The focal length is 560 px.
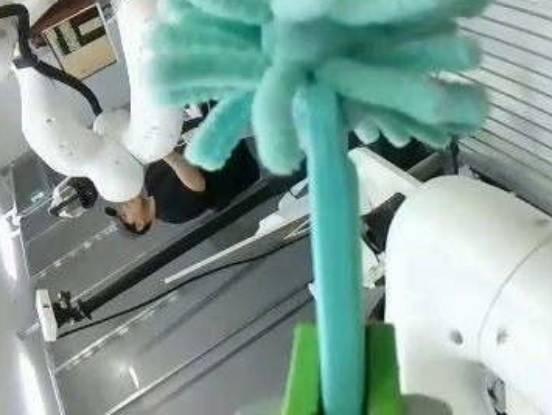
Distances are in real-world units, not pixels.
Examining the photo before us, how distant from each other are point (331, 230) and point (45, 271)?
16.047ft

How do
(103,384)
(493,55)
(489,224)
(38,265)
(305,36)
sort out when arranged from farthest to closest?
(38,265), (103,384), (493,55), (489,224), (305,36)

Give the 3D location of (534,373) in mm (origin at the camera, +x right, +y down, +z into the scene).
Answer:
(157, 102, 307)

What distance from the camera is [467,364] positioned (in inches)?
14.23

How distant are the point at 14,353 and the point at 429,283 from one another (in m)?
3.821

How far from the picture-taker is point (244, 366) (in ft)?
11.402

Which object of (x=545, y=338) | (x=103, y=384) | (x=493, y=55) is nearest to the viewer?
(x=545, y=338)

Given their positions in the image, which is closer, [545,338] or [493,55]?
[545,338]

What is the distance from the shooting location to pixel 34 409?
326.3 cm

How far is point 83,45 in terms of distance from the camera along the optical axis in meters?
3.224

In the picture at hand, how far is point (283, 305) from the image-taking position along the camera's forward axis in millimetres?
3788

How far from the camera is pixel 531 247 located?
1.071 feet

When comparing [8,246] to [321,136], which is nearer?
[321,136]

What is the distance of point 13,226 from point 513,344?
558.0 cm

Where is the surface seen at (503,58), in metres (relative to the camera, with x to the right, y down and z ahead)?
(0.321, -0.217, 0.736)

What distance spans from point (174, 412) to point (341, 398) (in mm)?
3494

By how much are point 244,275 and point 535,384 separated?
3803 millimetres

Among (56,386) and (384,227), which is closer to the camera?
(384,227)

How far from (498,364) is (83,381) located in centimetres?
378.3

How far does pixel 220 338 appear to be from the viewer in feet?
12.111

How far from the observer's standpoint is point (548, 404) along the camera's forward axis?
1.006 feet

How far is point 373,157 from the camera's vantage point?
43.12 inches

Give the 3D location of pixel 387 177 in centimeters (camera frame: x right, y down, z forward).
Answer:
(21.7, -5.8, 107.4)
